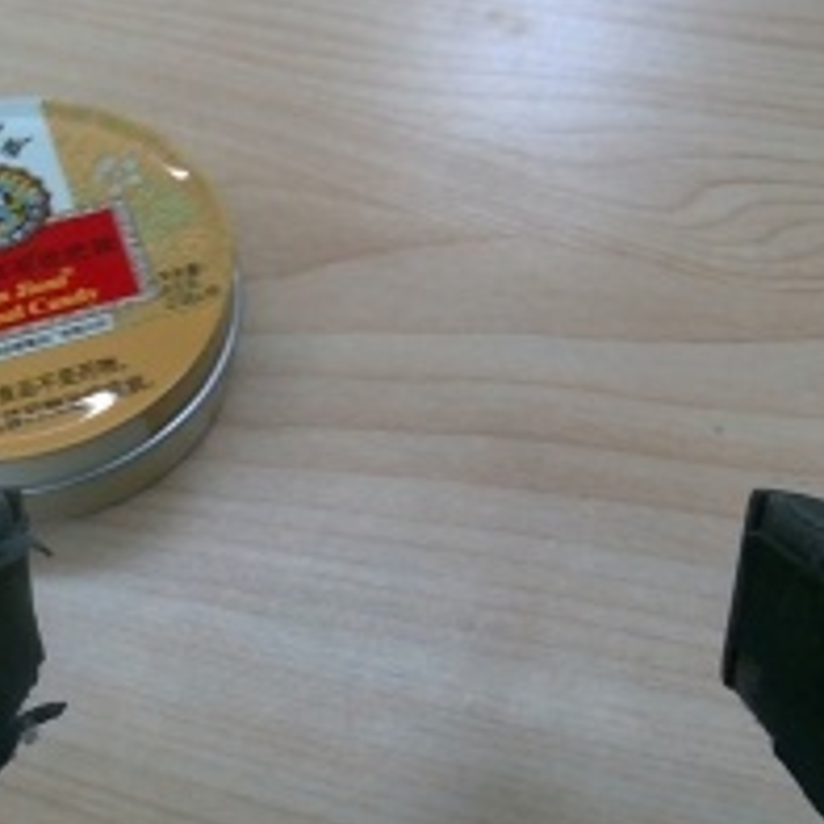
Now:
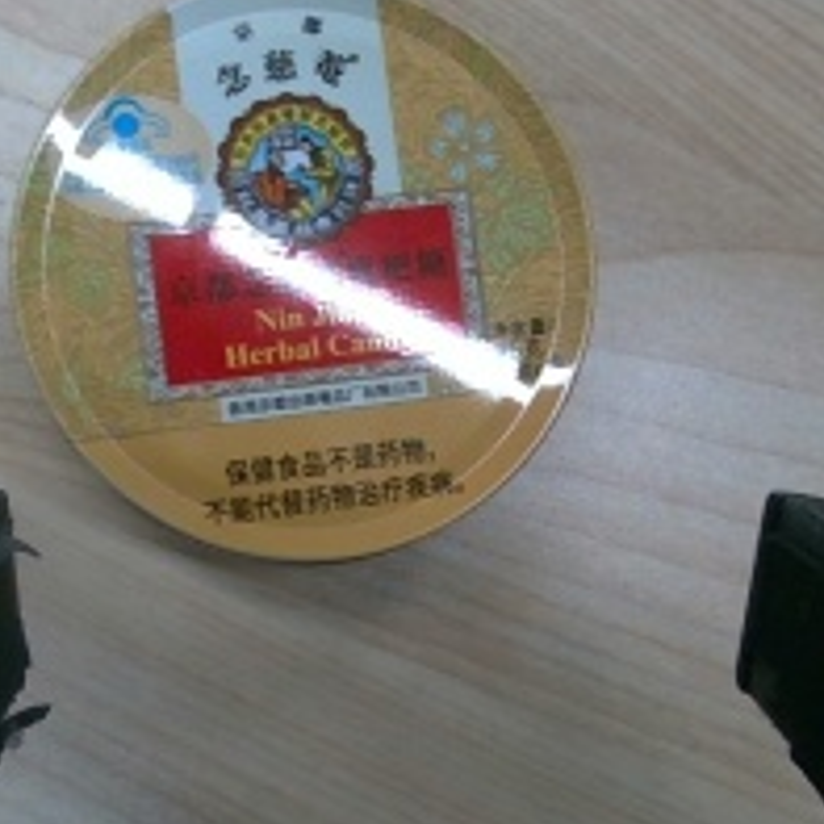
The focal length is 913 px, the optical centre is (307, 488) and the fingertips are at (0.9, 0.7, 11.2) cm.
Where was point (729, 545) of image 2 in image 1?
[451, 455]
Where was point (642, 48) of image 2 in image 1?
[276, 145]
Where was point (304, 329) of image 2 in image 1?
[9, 301]
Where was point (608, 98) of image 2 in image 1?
[260, 179]
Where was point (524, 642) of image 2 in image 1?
[288, 566]
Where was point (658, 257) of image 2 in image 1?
[325, 266]
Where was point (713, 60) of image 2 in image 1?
[331, 144]
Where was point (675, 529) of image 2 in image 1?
[398, 450]
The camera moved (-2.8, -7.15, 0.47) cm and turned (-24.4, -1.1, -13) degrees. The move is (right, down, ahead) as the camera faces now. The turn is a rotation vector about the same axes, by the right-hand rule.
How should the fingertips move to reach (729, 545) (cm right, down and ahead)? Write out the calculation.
Same point in image 1: (451, 455)
Lens distortion: small
With the camera's turn undone = (451, 455) rotated by (24.4, 1.1, 13) degrees = (537, 78)
Parallax in y = 78 - 545 = -467 px
Pixels from centre = 78 - 488 = -410 px
Depth = (focal length * move down - pixels from centre * move ahead) / parallax = (913 * (-7.15) - (-410) * 0.47) / (-467) = (-6527.95 - (-192.7)) / (-467) = -6335.25 / (-467) = 13.6 cm
Right of the camera = (x - centre x) * depth / focal length = (729 - 307) * 13.6 / 913 = 6.3 cm
Down from the camera = (y - centre y) * depth / focal length = (545 - 488) * 13.6 / 913 = 0.8 cm
Offset = (right, down, depth) - fingertips = (6.3, 0.8, 13.6) - (0.9, 0.7, 11.2) = (5.4, 0.1, 2.4) cm
Between the fingers? no
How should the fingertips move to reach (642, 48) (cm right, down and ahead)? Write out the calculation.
Same point in image 1: (276, 145)
Lens distortion: small
With the camera's turn undone = (276, 145) rotated by (24.4, 1.1, 13) degrees = (444, -416)
Parallax in y = -416 - 48 = -464 px
Pixels from centre = -416 - 488 = -904 px
Depth = (focal length * move down - pixels from centre * move ahead) / parallax = (913 * (-7.15) - (-904) * 0.47) / (-464) = (-6527.95 - (-424.88)) / (-464) = -6103.07 / (-464) = 13.2 cm
Right of the camera = (x - centre x) * depth / focal length = (642 - 307) * 13.2 / 913 = 4.8 cm
Down from the camera = (y - centre y) * depth / focal length = (48 - 488) * 13.2 / 913 = -6.4 cm
Offset = (right, down, depth) - fingertips = (4.8, -6.4, 13.2) - (0.9, 0.7, 11.2) = (3.9, -7.1, 2.0) cm
Between the fingers? no
